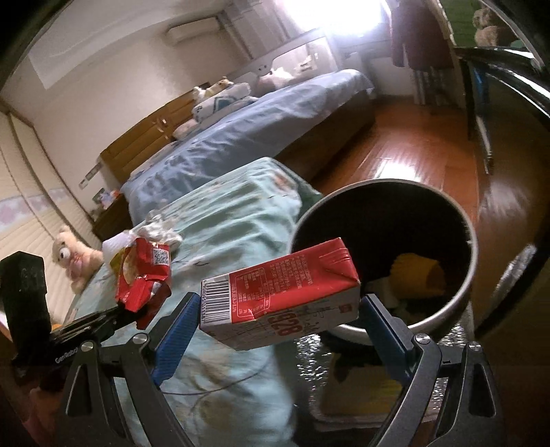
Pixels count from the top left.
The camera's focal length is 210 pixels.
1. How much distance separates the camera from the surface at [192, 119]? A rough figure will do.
~231 cm.
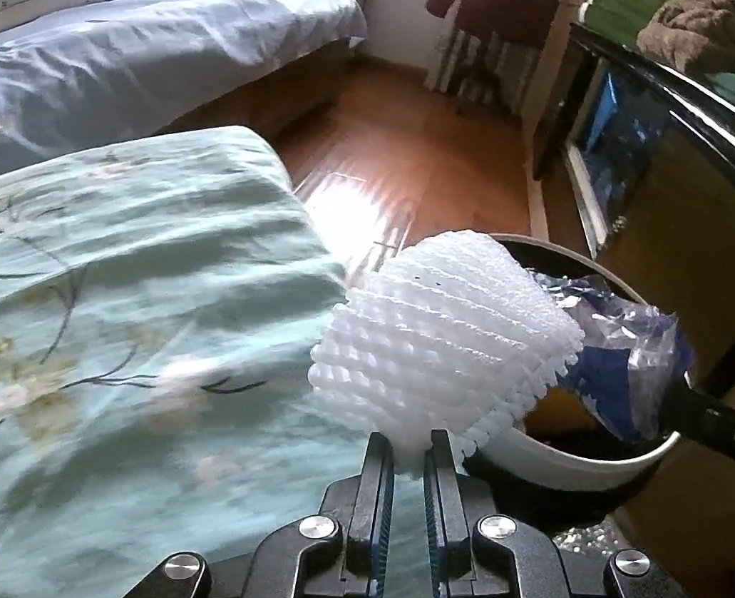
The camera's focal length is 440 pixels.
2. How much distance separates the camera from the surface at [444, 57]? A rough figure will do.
~209 cm.
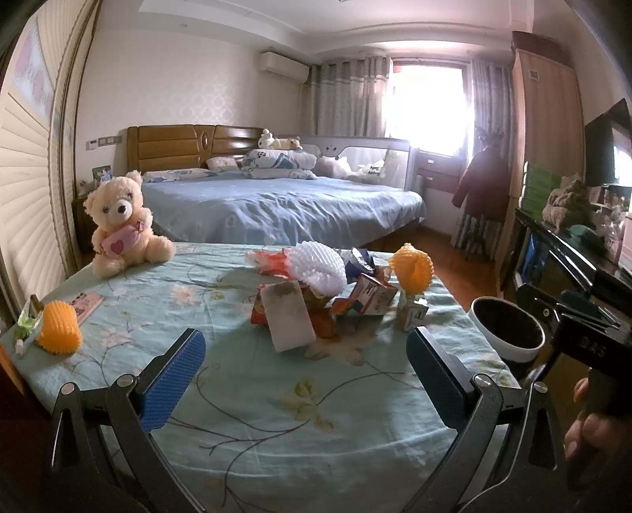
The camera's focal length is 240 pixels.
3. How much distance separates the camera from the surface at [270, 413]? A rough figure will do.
~20 cm.
